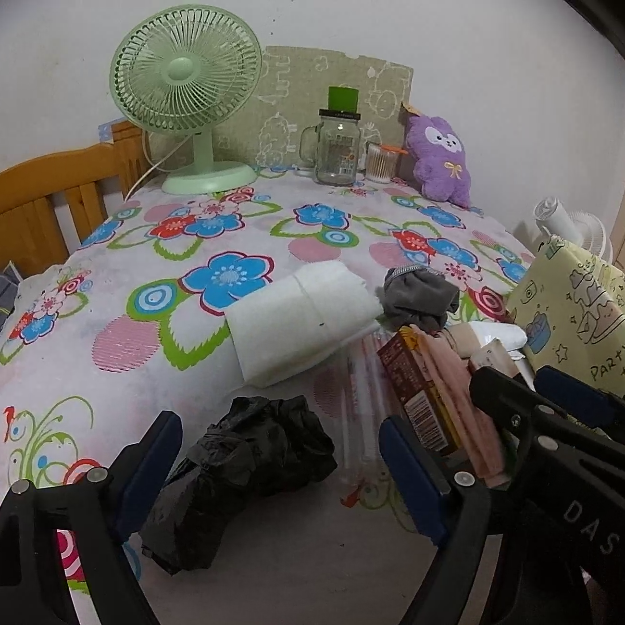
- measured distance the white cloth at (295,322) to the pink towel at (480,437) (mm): 117
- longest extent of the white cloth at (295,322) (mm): 88
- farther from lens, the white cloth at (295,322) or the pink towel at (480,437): white cloth
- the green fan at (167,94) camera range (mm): 275
